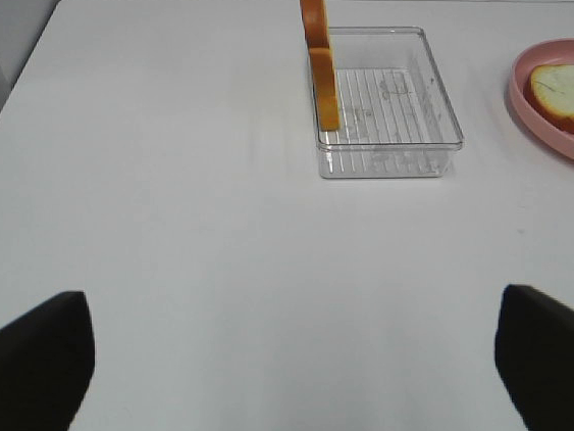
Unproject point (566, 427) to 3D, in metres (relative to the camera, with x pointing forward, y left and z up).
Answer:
(0.097, -0.053, -0.040)

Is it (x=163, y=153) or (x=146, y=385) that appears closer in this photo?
(x=146, y=385)

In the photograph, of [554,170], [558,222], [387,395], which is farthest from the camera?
[554,170]

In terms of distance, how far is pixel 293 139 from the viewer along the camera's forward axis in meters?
0.51

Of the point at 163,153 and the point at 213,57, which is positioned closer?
the point at 163,153

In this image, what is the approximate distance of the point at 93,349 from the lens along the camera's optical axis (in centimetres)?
12.4

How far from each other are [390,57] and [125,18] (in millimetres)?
339

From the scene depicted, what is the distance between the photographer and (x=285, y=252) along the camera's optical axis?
16.86 inches

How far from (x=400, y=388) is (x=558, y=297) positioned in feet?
0.51

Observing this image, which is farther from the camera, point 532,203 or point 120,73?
point 120,73

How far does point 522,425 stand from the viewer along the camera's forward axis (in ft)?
1.14

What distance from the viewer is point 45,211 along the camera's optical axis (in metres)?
0.45

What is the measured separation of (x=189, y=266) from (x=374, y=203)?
17.6 centimetres

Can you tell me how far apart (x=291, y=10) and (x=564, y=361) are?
0.64 meters

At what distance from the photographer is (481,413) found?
352 mm

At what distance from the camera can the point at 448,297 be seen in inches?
15.98

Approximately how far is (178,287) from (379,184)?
20.8 centimetres

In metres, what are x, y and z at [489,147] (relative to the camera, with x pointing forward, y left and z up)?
(0.514, -0.208, 0.070)

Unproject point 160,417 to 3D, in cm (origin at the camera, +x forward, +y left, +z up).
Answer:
(34.6, 8.4, -13.4)

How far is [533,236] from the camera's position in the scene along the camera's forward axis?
1.462ft

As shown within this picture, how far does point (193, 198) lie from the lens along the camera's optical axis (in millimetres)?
462

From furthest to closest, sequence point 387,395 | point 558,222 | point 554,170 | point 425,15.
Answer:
point 425,15 → point 554,170 → point 558,222 → point 387,395

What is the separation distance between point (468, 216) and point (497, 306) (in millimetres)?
91
